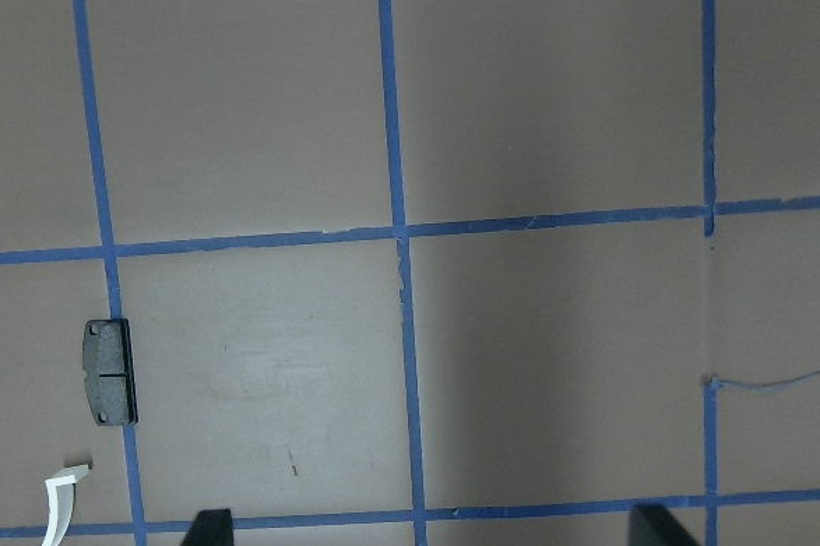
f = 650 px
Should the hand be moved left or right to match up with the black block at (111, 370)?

left

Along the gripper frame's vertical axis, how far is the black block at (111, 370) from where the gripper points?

51 millimeters down

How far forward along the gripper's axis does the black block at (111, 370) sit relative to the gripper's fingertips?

around 369 millimeters

